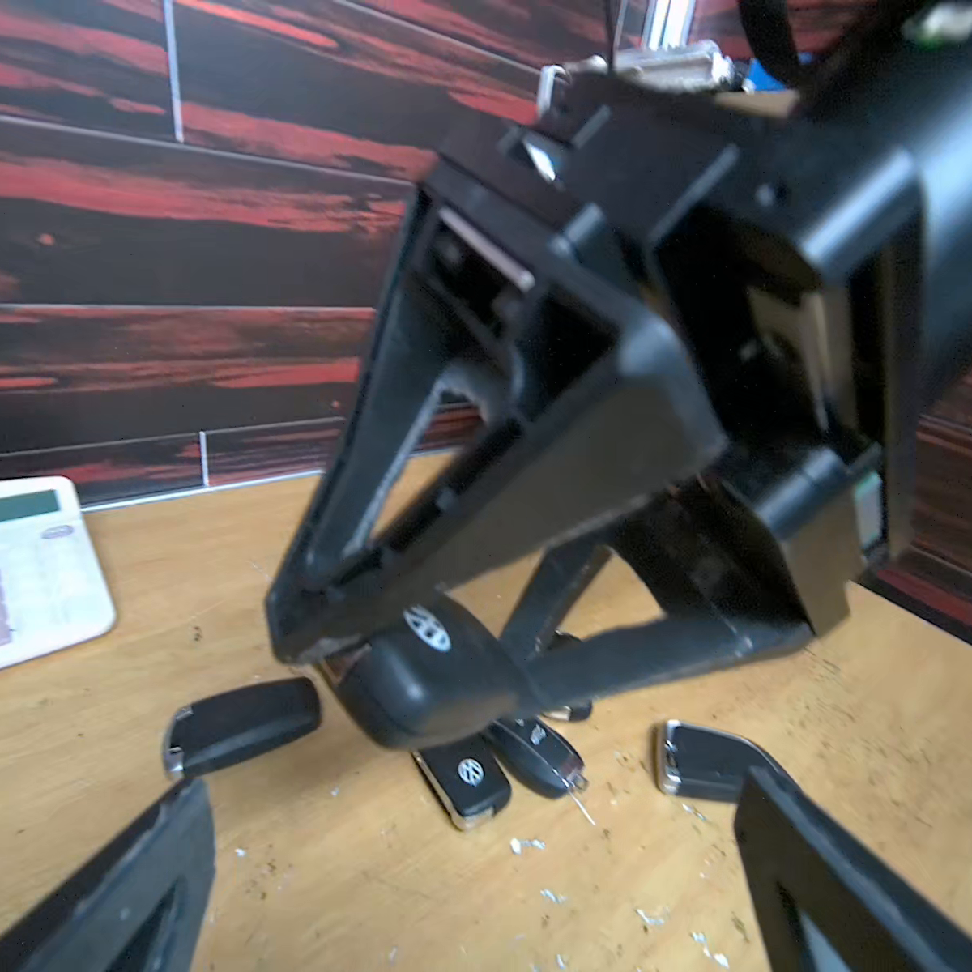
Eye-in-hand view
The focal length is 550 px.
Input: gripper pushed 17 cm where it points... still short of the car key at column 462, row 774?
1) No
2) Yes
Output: 1)
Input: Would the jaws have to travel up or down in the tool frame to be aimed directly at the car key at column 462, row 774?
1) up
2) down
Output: 2)
